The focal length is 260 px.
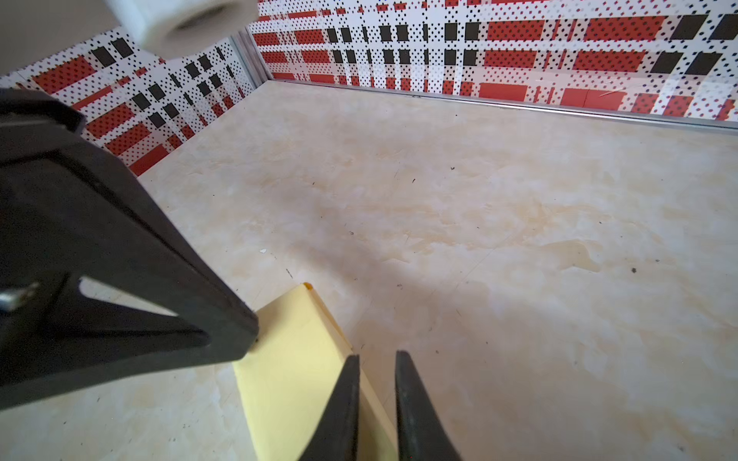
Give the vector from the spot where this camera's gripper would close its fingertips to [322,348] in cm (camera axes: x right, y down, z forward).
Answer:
(-2.0, -0.2, 1.4)

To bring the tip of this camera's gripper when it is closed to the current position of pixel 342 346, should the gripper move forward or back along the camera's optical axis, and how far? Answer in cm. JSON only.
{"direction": "forward", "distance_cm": 2.0}

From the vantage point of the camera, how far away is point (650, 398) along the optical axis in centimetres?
15.7

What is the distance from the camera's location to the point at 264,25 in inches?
20.67

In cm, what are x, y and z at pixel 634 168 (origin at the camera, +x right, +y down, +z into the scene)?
(26.1, -5.3, 25.9)

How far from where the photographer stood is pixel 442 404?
0.174 meters

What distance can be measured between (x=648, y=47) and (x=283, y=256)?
1.546ft

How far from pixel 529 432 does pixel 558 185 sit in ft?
0.688

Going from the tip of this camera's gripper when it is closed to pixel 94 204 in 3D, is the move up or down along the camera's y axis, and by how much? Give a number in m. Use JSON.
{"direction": "up", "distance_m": 0.055}

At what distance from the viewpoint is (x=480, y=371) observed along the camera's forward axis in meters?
0.182

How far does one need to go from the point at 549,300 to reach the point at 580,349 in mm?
34

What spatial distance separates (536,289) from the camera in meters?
0.207

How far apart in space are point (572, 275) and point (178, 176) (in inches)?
20.47

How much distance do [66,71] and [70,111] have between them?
0.467 metres

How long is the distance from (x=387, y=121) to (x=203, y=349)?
0.360 m

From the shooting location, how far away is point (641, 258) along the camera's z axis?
0.206 metres

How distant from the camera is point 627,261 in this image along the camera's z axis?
0.207m

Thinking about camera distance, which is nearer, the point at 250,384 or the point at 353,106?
the point at 250,384

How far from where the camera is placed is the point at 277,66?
586 mm

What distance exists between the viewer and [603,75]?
13.18 inches

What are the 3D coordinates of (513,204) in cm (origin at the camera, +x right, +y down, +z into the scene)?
(13.9, -1.8, 26.0)

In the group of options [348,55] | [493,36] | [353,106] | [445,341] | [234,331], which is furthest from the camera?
[348,55]

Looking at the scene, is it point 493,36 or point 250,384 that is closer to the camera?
point 250,384

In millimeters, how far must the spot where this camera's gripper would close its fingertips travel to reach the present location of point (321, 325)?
31

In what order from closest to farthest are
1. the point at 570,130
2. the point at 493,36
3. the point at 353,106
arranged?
the point at 570,130
the point at 493,36
the point at 353,106

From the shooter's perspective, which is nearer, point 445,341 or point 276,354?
point 276,354

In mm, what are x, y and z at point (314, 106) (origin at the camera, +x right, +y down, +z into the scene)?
(-107, -198, 464)
